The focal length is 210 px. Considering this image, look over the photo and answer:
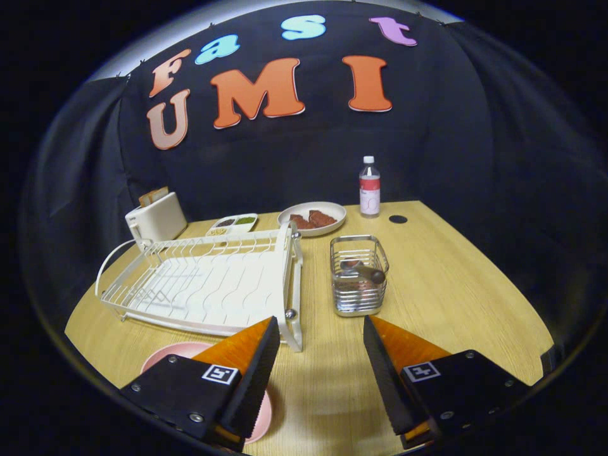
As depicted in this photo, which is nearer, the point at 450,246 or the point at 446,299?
the point at 446,299

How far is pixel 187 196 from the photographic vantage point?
2.581 feet

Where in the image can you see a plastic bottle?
[370,187]

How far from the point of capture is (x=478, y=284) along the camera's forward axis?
0.242 metres

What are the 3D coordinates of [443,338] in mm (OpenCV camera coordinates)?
(170, 157, 178)

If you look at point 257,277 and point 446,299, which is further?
point 257,277

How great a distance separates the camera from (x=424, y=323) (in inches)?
8.27

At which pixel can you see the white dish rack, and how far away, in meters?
(206, 284), 0.352 meters

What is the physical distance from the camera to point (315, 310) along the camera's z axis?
0.910 ft

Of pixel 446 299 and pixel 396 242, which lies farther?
pixel 396 242

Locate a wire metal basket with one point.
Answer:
(360, 301)

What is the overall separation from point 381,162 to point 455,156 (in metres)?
0.297

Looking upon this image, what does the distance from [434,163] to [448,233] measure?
1.138ft

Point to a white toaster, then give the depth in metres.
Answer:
(156, 216), 0.515 metres

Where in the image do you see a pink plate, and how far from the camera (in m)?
(183, 349), 0.170 m

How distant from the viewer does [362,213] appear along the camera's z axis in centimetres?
56.5

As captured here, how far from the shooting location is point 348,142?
61.5 cm

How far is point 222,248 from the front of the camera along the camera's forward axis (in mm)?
489

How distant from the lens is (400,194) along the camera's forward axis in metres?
0.676

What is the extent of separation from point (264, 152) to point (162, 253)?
1.620 feet

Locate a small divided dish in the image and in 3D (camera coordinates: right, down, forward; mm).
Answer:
(234, 223), at (-221, -19, 637)

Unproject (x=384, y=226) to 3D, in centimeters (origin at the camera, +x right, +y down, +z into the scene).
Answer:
(20.5, -0.6, 50.0)

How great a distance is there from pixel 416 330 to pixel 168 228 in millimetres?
712
